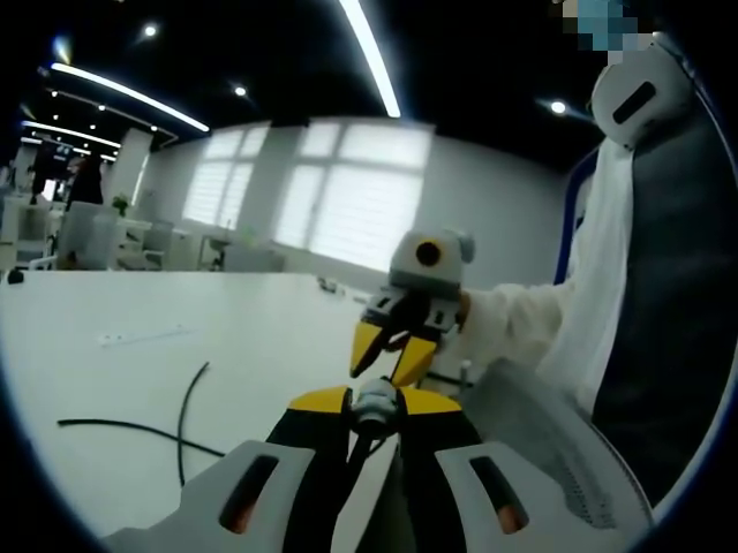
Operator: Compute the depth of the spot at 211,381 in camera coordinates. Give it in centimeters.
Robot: approx. 37 centimeters
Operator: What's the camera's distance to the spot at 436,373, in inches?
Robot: approx. 95 inches
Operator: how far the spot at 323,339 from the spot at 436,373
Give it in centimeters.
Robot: approx. 201 centimeters
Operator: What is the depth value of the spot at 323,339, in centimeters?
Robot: approx. 79 centimeters
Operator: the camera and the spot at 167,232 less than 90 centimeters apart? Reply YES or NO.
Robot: NO
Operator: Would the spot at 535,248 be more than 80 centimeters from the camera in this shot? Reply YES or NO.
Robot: YES
